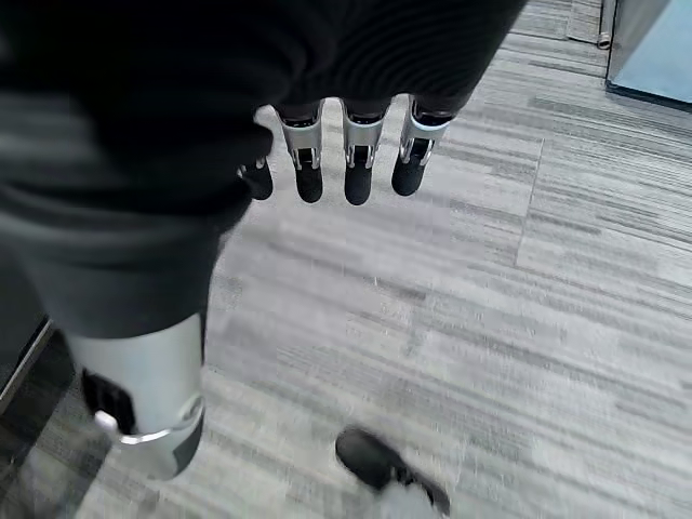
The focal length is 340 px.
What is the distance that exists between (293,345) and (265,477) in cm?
21.4

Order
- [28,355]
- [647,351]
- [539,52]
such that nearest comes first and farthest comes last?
[28,355] < [647,351] < [539,52]

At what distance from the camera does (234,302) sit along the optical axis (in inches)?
26.14

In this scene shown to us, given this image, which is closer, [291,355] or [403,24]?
[403,24]

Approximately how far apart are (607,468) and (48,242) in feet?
2.318

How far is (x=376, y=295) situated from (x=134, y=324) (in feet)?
1.926

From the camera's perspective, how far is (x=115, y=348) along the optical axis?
0.207 feet

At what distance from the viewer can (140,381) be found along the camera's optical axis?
0.068 m

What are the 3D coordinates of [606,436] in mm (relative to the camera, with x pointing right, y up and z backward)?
(420, -245, -520)

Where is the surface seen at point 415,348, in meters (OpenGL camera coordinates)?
(0.149, -0.128, -0.596)

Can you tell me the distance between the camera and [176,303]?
0.217 ft

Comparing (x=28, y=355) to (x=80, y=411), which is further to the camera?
(x=80, y=411)

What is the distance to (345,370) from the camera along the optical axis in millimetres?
597

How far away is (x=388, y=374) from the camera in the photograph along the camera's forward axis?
23.12 inches

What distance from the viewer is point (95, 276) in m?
0.056

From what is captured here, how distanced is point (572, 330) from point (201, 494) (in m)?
0.671

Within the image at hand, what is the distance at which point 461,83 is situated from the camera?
0.299 feet

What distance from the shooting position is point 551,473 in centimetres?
51.4

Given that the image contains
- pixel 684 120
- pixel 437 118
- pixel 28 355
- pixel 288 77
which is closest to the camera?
pixel 288 77

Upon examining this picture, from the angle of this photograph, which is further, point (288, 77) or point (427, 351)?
point (427, 351)

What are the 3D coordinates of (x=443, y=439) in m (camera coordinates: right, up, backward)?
(0.180, -0.261, -0.546)

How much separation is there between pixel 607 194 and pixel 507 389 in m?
0.425

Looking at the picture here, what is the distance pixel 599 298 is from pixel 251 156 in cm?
70.8
